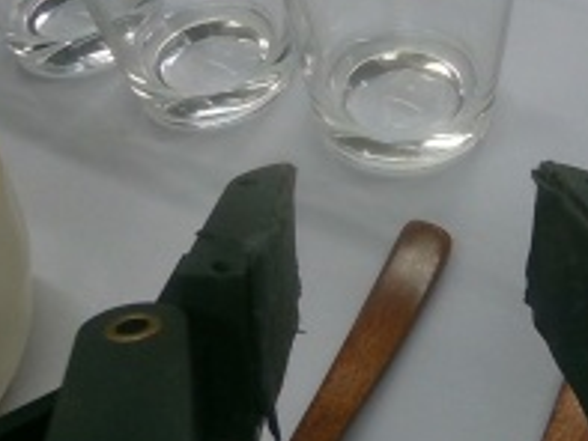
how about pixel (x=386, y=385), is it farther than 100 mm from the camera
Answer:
Yes
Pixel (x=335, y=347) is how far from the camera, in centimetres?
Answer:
18.4 cm
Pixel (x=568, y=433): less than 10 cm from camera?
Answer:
No
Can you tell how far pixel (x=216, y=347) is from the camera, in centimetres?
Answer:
7.5 cm
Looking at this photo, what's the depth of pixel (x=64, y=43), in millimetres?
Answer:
260 mm
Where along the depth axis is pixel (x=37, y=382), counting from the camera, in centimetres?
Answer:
19.1 cm
